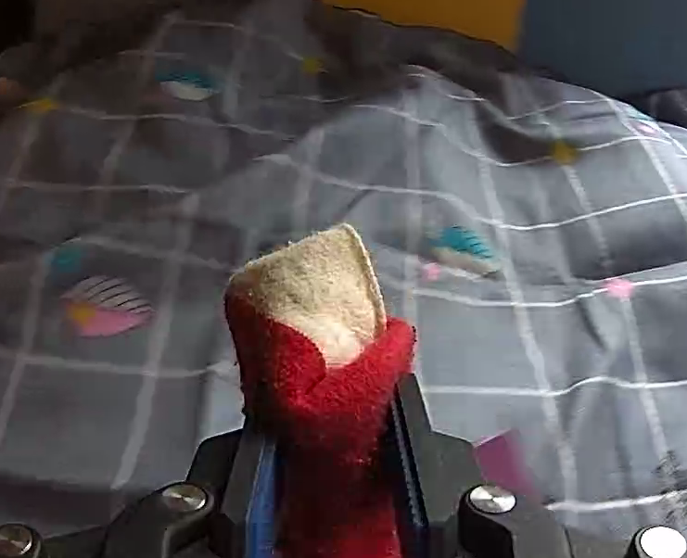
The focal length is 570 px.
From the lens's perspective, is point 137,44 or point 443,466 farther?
point 137,44

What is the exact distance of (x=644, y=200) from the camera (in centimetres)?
55.9

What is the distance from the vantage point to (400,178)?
0.551 metres

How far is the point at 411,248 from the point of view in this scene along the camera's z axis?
0.515m

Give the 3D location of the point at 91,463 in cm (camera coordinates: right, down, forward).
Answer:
(-16.6, 12.6, 34.0)

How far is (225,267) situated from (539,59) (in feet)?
1.954

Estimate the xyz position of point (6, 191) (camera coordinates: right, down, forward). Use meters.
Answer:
(-0.330, -0.081, 0.485)

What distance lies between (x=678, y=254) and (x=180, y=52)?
605mm

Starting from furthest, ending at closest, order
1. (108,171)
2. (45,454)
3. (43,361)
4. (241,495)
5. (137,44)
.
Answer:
(137,44), (108,171), (43,361), (45,454), (241,495)

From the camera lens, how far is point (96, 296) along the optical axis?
42.4 cm

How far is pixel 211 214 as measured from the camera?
464 millimetres

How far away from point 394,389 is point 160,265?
373mm

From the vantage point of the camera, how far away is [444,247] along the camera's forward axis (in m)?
0.527

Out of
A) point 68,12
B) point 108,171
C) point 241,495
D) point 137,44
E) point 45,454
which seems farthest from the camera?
point 68,12

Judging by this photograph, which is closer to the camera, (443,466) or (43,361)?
(443,466)

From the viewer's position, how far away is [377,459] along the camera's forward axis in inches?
4.09

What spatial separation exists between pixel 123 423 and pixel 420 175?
1.184 ft

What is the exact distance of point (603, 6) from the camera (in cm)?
73.2

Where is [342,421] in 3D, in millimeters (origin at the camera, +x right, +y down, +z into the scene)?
(0, 26, 100)

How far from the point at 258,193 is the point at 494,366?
0.819ft

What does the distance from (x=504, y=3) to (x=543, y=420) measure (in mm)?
609

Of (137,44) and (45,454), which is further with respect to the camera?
(137,44)

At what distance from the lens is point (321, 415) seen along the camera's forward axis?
0.100 metres
